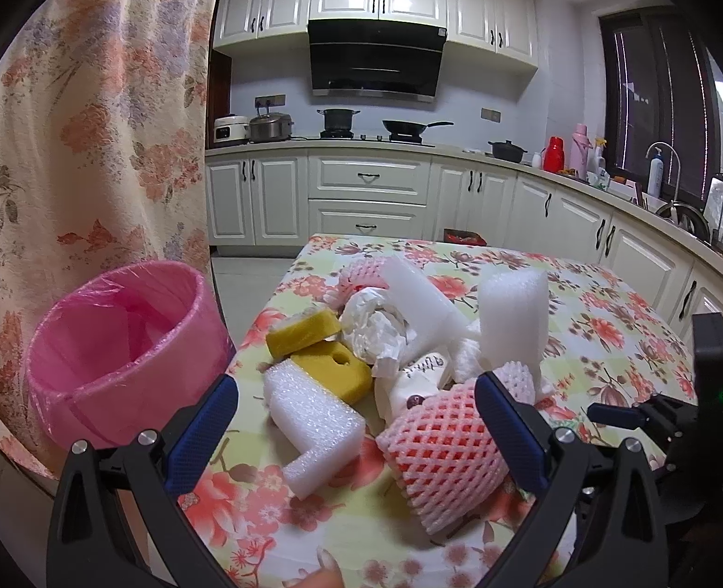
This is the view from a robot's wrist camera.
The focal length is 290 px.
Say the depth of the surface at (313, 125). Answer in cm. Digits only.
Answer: 190.3
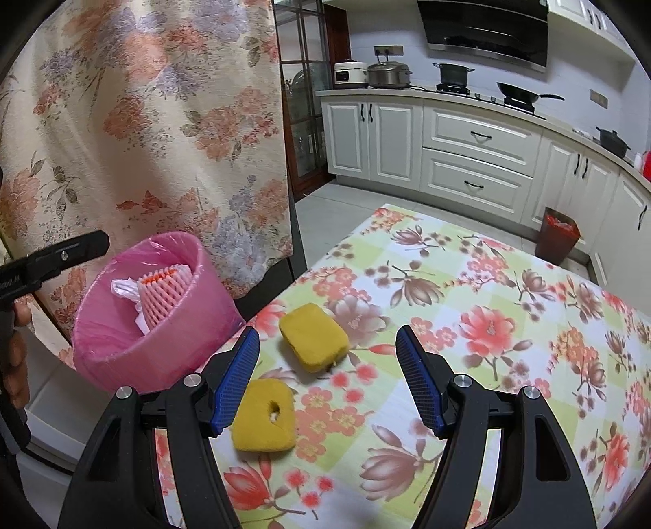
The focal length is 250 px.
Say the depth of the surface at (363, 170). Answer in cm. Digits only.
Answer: 175.0
